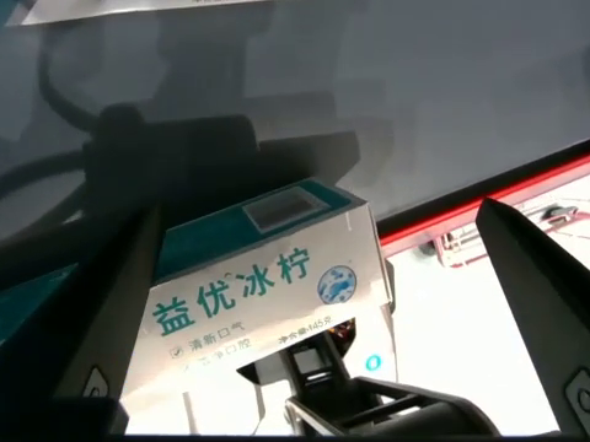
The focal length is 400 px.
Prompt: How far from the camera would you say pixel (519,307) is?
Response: 10.2 centimeters

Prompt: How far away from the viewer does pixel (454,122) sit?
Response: 17.9 centimeters

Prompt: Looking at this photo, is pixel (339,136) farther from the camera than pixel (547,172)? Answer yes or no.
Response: no

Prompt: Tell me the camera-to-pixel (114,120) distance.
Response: 13.8 centimeters

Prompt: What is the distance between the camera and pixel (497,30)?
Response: 17.4 centimeters

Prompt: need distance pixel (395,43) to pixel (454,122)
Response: 4.4 centimeters

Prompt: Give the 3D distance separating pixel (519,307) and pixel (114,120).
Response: 13.7 centimeters

